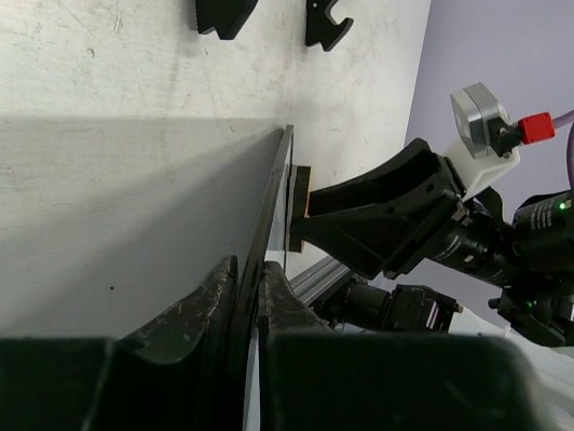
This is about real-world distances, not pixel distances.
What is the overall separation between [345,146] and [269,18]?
8.97 inches

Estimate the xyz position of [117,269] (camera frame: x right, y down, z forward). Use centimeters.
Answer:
(-9.2, 2.9, 22.4)

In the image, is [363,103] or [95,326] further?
[363,103]

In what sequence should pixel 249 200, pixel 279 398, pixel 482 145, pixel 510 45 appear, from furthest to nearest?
1. pixel 510 45
2. pixel 249 200
3. pixel 482 145
4. pixel 279 398

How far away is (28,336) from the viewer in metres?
0.184

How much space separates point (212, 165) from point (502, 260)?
249 millimetres

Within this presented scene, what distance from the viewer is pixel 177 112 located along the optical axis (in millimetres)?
240

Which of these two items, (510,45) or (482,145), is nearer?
(482,145)

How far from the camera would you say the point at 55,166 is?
0.179 meters

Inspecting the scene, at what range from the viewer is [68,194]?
0.188 meters

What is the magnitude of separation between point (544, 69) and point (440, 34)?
0.577 ft

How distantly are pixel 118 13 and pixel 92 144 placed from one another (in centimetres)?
6.1

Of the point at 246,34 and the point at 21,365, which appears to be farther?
the point at 246,34

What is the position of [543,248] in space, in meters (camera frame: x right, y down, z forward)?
(0.188, 0.025, 0.318)

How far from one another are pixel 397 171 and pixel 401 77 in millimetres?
364

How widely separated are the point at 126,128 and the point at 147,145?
0.017m

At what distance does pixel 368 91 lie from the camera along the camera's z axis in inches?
21.04

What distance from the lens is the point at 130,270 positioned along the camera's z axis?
0.764ft

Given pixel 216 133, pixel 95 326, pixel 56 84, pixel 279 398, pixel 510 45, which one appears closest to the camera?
pixel 279 398

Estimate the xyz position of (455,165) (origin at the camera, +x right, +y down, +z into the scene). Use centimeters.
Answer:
(13.0, -3.8, 33.5)

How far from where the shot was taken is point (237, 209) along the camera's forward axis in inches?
12.66

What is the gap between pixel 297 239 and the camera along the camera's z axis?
13.68 inches

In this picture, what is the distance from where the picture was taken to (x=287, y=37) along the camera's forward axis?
1.083 ft
